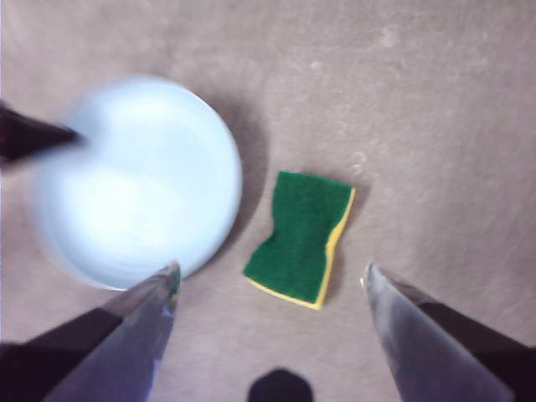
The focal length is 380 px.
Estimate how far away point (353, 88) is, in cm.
37.4
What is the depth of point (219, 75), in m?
0.444
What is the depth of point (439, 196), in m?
0.311
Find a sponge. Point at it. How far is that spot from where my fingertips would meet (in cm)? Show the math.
Where the fingertips would meet: at (274, 272), depth ≈ 13.4 cm
Sponge: at (301, 237), depth ≈ 30.5 cm
Forward = object depth - fingertip depth = 30.5 - 13.4 = 17.1 cm
Right of the fingertips ≈ 2.2 cm
Down from the fingertips ≈ 0.5 cm
Total distance = √(forward² + right² + down²) = √(17.1² + 2.2² + 0.5²) = 17.2 cm
